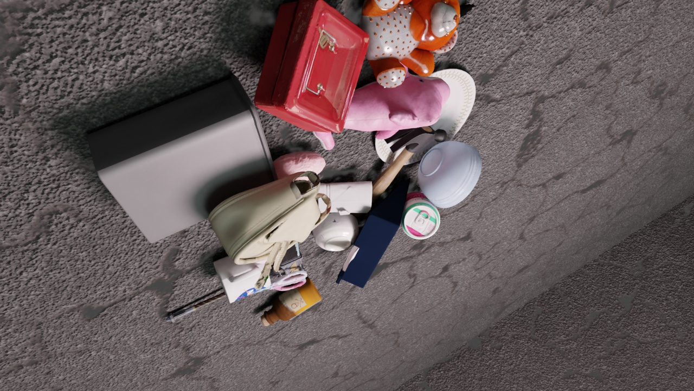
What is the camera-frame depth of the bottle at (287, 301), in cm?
126.6
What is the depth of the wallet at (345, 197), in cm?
103.7
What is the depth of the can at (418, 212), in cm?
115.7
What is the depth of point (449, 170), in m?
1.023
